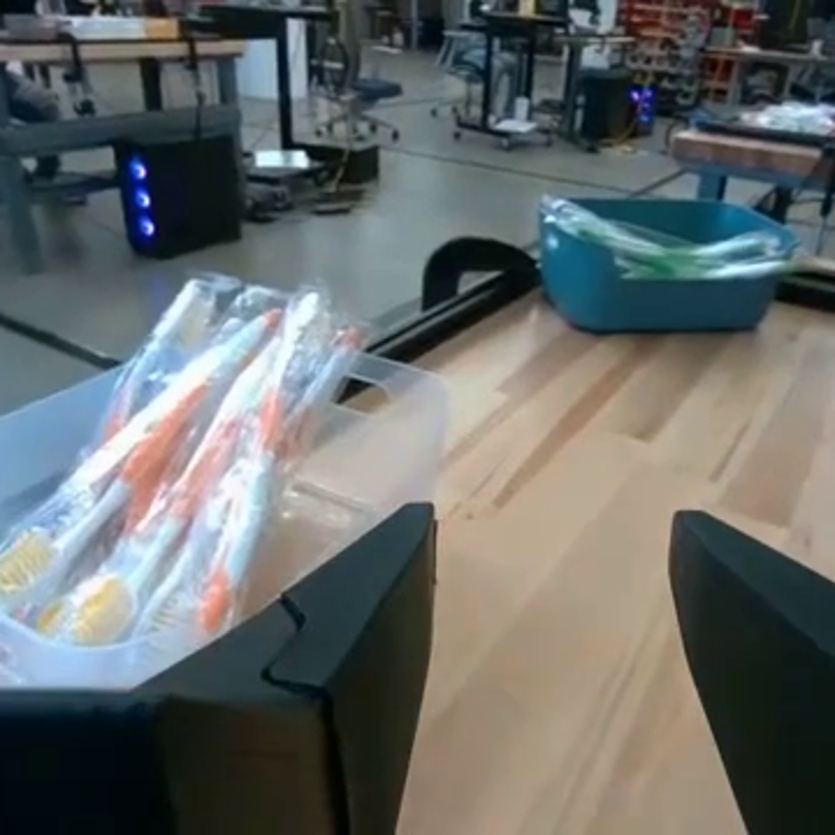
to reach the orange toothbrushes at pixel (x=205, y=455) do the jaws go right? (Y/N) N
Would a 10 cm advance of the TCP along its approach vector fall short of the orange toothbrushes at pixel (x=205, y=455)? (Y/N) Y
